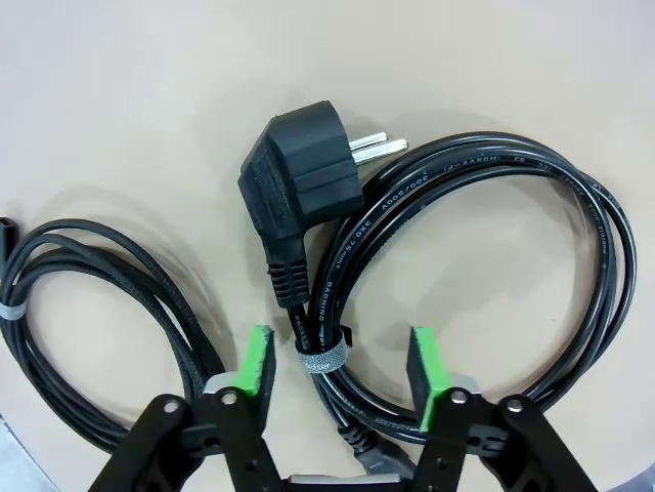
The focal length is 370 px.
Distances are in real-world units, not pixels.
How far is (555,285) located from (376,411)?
10.0 centimetres

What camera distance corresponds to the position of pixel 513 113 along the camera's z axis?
12.1 cm

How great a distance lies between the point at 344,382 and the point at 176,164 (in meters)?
0.115

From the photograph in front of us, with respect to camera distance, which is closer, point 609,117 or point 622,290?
point 609,117

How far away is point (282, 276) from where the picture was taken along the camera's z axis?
0.127 m

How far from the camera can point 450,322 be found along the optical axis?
0.507 feet

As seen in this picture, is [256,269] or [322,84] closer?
[322,84]

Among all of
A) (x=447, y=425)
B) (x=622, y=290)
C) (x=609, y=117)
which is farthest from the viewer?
(x=622, y=290)

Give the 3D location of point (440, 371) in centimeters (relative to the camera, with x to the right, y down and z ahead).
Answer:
(3.7, 3.8, 11.5)

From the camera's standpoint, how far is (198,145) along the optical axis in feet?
0.441

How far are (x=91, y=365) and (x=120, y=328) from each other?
4.4 cm

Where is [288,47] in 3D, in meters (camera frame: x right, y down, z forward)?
(-0.015, -0.075, 0.119)

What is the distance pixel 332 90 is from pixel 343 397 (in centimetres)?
12.6

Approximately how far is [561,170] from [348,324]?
0.107 meters

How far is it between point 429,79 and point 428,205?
47mm

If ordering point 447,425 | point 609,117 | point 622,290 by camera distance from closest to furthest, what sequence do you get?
point 447,425 < point 609,117 < point 622,290

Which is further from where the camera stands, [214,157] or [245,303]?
[245,303]

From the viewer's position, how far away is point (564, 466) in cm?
7.0

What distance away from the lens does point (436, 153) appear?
0.396 feet

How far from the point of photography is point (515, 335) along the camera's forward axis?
0.155 metres

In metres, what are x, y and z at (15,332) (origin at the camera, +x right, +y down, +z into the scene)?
(-0.187, 0.046, 0.162)

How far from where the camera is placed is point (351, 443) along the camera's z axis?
170mm

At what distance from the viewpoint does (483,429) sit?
0.304ft
